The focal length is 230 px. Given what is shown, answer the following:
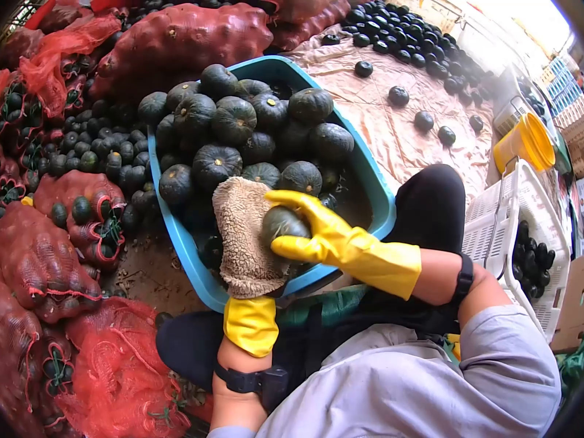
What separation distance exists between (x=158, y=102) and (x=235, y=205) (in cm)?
38.3

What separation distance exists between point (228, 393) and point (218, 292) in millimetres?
206

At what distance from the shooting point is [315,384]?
8.26 inches

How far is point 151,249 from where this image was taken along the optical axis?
705 mm

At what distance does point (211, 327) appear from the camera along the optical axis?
0.317 m

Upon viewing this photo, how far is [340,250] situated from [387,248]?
7.0cm

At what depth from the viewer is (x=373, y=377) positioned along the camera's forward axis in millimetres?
179

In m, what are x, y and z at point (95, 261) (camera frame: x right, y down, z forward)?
(-0.684, 0.156, 0.550)

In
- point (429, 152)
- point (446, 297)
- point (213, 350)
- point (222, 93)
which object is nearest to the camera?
point (446, 297)

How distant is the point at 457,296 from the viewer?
244 millimetres

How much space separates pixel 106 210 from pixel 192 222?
16.68 inches

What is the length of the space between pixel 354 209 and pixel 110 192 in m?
0.808

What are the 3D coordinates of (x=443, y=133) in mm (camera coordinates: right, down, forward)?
(687, -380, 786)

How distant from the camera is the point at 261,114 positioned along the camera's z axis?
0.430 metres

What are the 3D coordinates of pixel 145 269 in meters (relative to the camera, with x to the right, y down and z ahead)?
(-0.544, 0.192, 0.691)

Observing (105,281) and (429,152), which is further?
(429,152)

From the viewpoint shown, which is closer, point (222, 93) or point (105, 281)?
point (222, 93)

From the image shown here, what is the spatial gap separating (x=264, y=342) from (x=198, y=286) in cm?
18.1

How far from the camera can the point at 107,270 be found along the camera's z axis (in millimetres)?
620

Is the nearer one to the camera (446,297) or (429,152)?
(446,297)

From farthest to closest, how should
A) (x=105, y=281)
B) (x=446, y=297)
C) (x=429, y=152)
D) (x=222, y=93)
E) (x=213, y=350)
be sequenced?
(x=429, y=152) > (x=105, y=281) > (x=222, y=93) > (x=213, y=350) > (x=446, y=297)

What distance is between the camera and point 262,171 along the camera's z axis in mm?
457

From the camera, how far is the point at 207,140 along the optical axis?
482 millimetres
